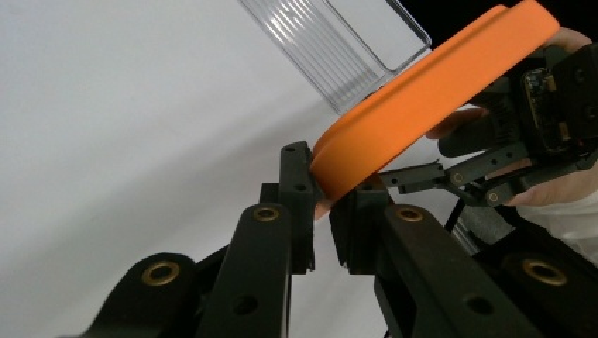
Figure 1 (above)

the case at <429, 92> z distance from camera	8.2 centimeters
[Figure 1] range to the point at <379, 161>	8.0 centimeters
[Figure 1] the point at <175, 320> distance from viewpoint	5.0 centimeters
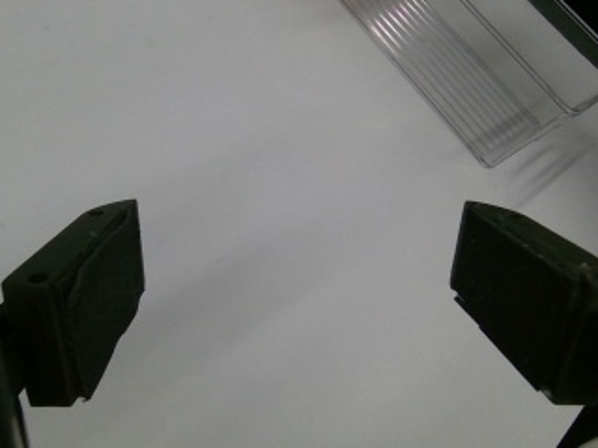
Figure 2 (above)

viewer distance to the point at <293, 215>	25.4 centimeters
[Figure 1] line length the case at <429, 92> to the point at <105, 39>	25.0 centimeters
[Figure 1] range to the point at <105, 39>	23.3 centimeters
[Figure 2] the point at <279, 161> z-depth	26.7 centimeters
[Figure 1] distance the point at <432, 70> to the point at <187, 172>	18.3 centimeters
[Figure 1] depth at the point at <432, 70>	8.3 centimeters
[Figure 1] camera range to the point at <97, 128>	20.6 centimeters
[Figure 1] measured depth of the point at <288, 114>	28.4 centimeters
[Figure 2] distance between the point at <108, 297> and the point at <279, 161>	19.7 centimeters
